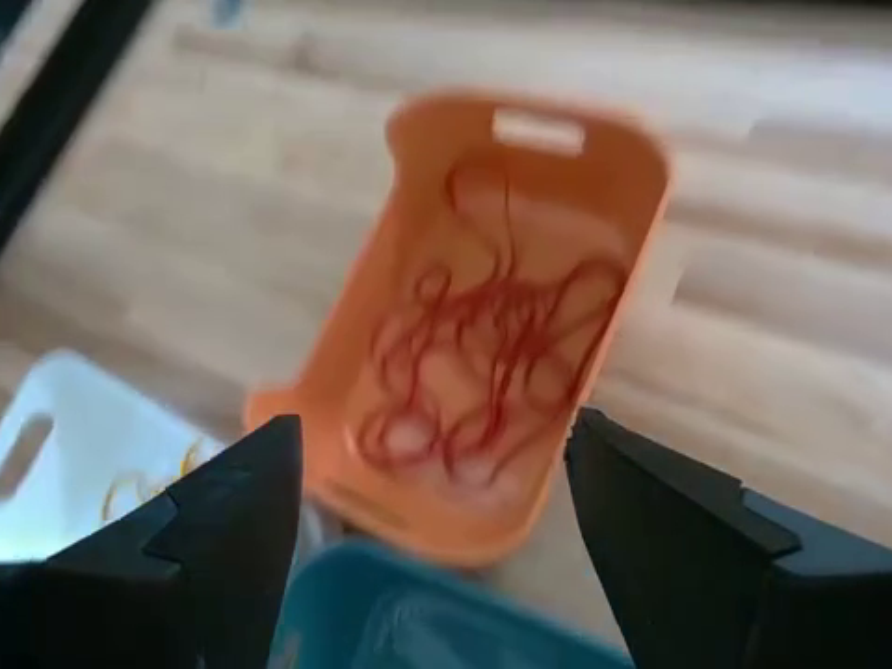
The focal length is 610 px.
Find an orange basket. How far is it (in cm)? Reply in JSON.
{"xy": [437, 393], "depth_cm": 33.6}
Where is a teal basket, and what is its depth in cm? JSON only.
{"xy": [380, 612], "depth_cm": 30.3}
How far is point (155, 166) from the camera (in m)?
0.491
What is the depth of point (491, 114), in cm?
30.7
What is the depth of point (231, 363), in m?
0.398
